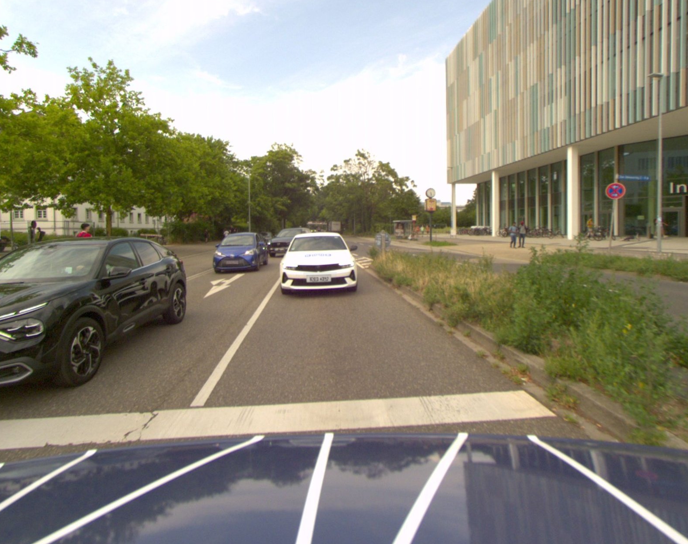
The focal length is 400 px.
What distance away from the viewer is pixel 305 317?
7577 millimetres

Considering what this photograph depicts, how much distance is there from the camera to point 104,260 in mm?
4983

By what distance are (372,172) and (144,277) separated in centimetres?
6777

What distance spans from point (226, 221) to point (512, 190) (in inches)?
1712

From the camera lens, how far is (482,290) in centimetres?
707

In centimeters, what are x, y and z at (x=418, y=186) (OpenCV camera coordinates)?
(1302, -1527, 6935)

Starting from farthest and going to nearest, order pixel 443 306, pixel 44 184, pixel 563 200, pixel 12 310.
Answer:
pixel 563 200
pixel 44 184
pixel 443 306
pixel 12 310

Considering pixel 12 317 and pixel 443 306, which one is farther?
pixel 443 306

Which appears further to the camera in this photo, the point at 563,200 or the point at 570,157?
the point at 563,200

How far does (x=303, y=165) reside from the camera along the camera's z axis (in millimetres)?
62985

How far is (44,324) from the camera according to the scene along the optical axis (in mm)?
3695

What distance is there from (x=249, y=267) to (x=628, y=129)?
95.1 ft

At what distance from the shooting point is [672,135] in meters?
30.7

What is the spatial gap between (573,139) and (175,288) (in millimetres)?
35199

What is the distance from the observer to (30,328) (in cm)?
372

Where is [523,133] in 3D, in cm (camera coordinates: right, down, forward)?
(1813, -1409, 3961)

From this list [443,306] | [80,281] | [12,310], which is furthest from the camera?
[443,306]

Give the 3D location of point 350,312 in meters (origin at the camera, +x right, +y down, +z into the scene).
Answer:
(0.10, 0.80, 8.15)

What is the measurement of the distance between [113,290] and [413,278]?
6.50m

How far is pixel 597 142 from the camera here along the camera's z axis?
32393mm

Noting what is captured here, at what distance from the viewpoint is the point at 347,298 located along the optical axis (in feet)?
31.9

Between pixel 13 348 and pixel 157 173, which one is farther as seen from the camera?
pixel 157 173

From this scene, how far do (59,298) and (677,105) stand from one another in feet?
103
